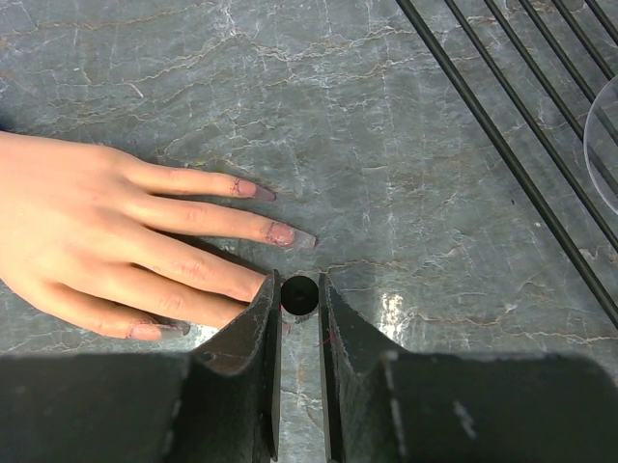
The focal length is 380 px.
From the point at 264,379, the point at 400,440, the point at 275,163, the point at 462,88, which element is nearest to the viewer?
the point at 400,440

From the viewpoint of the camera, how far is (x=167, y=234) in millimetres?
189

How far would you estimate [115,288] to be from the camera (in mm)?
171

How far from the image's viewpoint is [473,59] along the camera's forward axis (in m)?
0.193

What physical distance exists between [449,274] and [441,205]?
3.4 cm

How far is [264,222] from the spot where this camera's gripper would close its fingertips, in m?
0.048

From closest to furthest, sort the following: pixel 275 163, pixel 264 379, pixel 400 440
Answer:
pixel 400 440, pixel 264 379, pixel 275 163

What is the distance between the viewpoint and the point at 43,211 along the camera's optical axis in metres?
0.167

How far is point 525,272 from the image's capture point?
0.182 meters

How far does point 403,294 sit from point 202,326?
10.3cm

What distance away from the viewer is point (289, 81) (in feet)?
0.665

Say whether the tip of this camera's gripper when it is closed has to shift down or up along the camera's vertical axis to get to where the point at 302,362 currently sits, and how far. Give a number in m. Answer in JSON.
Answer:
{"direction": "down", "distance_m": 0.044}

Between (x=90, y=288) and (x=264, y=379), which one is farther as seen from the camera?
(x=90, y=288)

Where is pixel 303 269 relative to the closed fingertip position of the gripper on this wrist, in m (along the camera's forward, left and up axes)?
(0.044, 0.000, 0.002)

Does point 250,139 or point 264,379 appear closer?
point 264,379

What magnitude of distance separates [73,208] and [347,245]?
0.128 meters

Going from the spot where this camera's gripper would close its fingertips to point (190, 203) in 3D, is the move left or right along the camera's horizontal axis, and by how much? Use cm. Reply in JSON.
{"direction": "left", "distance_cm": 5.4}

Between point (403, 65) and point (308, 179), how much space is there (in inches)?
3.09

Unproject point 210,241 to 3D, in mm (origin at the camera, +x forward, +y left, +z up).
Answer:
(198, 50, -5)

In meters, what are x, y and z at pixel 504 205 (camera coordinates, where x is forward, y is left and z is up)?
(0.186, -0.098, 0.013)

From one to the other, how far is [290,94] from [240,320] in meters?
0.142

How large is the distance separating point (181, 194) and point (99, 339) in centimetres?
9.1

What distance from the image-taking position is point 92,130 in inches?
8.32

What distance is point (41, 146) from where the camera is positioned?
17.6 centimetres

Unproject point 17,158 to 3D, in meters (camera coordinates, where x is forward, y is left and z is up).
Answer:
(0.172, 0.133, 0.034)

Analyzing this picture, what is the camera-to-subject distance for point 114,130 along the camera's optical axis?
0.210 meters

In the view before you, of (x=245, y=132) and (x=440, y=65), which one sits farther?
(x=245, y=132)
